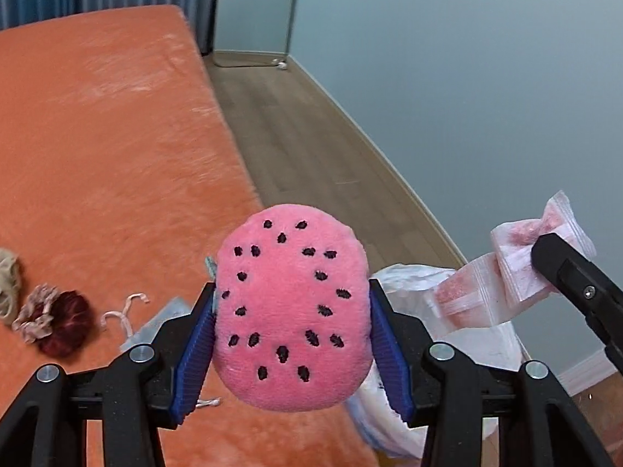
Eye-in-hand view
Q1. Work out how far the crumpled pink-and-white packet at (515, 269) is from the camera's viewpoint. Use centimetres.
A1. 13.8 centimetres

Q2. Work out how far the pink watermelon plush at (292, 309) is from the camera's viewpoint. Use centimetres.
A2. 9.5 centimetres

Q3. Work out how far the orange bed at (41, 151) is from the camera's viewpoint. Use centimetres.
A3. 48.6 centimetres

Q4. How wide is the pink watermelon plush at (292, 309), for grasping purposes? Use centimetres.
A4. 4.7 centimetres

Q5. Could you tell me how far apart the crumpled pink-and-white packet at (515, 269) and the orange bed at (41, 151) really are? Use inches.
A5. 26.5 inches

